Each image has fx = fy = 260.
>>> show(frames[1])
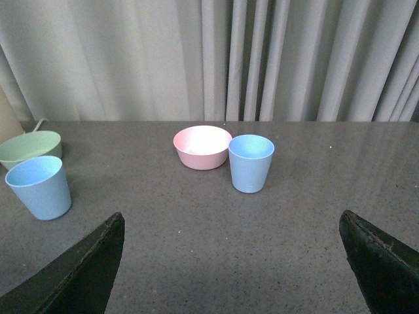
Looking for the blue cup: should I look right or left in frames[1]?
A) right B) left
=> B) left
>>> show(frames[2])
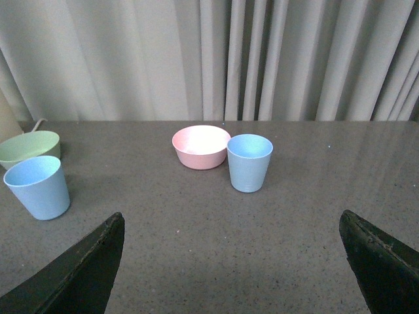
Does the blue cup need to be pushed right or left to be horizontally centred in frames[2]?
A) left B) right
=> B) right
